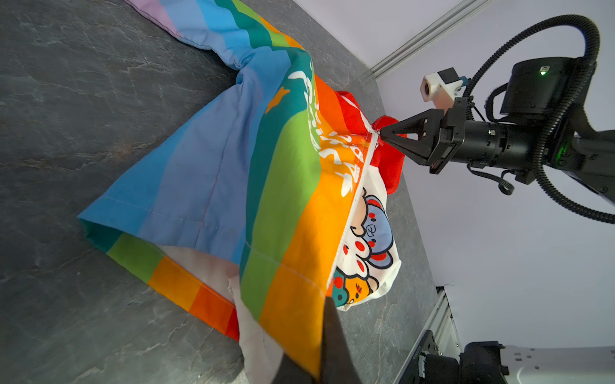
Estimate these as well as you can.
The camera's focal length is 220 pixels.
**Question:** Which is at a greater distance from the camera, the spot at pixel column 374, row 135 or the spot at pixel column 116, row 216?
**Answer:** spot at pixel column 374, row 135

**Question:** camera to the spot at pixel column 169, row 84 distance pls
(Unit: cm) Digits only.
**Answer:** 21.6

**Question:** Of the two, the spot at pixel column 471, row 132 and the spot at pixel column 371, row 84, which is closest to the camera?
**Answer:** spot at pixel column 471, row 132

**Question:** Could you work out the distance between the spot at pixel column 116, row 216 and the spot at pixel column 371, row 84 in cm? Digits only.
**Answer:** 72.5

